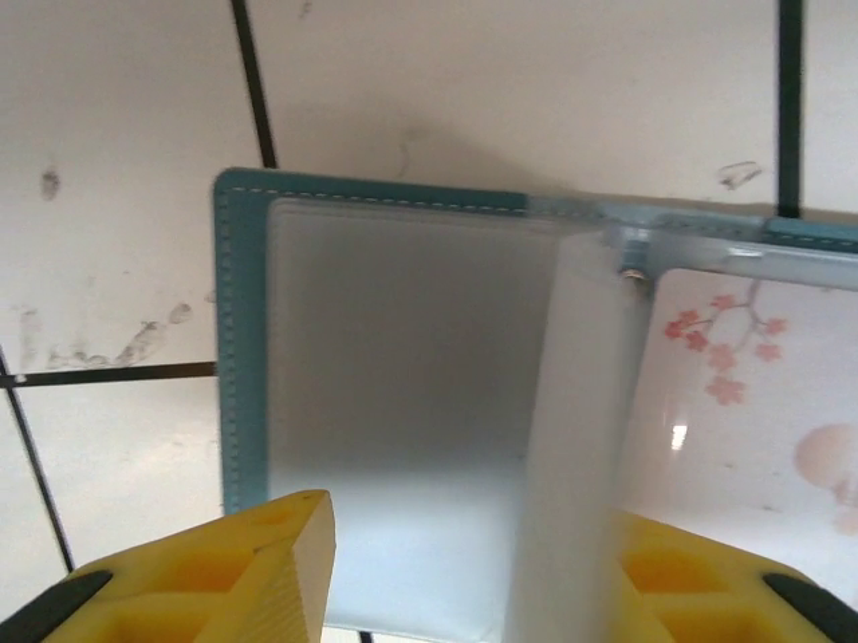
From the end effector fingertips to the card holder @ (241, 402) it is 5.9 centimetres.
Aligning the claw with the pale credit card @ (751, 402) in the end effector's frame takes 5.7 centimetres to the right and 1.8 centimetres up.
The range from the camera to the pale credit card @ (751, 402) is 9.5 centimetres.
